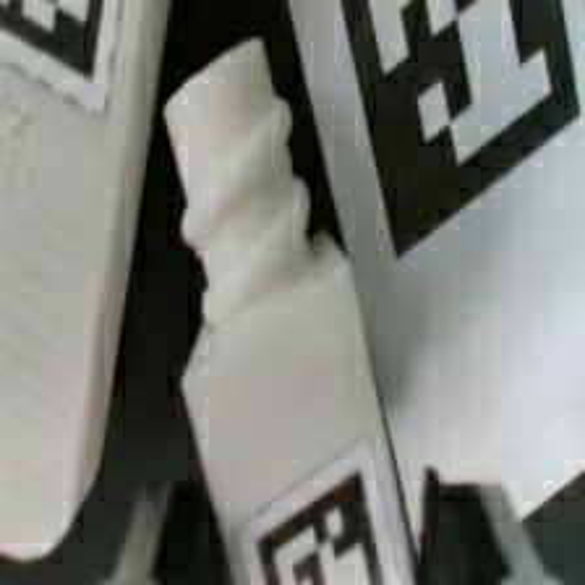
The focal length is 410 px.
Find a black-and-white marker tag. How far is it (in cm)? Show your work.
Pixel: (332, 528)
Edge pixels: (245, 538), (383, 513)
Span in the image = sqrt((383 - 245)^2 + (538 - 513)^2) = 140 px
Physical span ≈ 2.5 cm
Depth = focal length * physical span / span in the image = 410 * 2.5 / 140 = 7.3 cm
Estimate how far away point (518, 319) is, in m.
0.100
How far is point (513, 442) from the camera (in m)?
0.104
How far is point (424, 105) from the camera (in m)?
0.094
